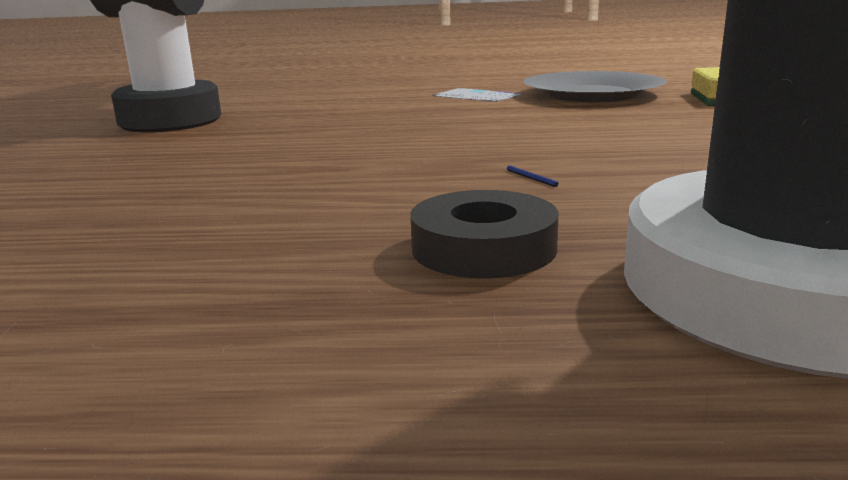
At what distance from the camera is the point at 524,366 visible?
234 mm

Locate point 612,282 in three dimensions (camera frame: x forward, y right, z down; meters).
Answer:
(0.294, 0.082, 0.018)

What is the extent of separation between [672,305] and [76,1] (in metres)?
3.389

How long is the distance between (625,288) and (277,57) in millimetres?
1010

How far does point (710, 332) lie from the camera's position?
237mm

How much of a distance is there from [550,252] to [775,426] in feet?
0.435

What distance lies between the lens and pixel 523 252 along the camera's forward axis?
0.301 metres

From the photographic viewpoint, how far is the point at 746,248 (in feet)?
0.770

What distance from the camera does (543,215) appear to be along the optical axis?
32.0 cm

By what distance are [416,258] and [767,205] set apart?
152 mm

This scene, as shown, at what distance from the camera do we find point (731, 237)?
0.245 m

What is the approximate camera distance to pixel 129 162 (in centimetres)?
52.1

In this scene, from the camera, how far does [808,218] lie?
231mm

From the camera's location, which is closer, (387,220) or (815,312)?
(815,312)

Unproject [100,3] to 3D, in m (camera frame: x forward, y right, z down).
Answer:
(0.604, -0.288, -0.211)

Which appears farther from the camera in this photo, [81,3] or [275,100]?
[81,3]

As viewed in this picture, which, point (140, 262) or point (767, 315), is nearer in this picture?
point (767, 315)
